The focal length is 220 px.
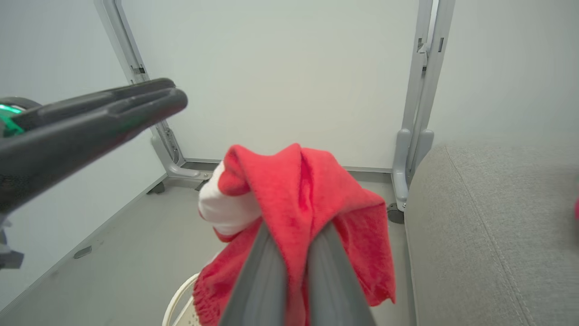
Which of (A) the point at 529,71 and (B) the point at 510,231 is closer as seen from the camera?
(B) the point at 510,231

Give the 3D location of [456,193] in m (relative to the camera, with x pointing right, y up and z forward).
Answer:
(0.261, -0.047, 0.341)

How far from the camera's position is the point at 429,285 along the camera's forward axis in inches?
13.00

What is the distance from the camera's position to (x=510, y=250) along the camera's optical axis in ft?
0.765

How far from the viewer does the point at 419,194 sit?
0.452m

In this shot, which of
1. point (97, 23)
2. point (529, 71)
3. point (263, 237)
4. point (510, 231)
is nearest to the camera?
point (263, 237)

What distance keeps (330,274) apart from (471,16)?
0.755 metres

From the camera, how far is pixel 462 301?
0.803ft

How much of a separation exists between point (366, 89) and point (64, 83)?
87.7cm

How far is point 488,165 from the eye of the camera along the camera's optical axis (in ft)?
1.117

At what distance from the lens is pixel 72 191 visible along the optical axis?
2.076ft

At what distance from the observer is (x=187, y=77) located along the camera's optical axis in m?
0.834

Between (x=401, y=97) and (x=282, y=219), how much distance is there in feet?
2.390

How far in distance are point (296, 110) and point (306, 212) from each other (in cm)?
74.1

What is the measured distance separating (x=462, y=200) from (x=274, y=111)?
628 mm

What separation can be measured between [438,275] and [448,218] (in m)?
0.082

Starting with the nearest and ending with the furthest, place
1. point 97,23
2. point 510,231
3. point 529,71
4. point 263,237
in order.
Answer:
1. point 263,237
2. point 510,231
3. point 529,71
4. point 97,23

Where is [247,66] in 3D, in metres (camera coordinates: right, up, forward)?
(-0.139, 0.326, 0.751)

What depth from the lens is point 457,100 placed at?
0.633 metres

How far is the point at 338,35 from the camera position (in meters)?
0.634

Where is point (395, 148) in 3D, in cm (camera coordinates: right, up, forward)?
(36.8, 5.0, 76.1)

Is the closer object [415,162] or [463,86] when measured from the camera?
[463,86]
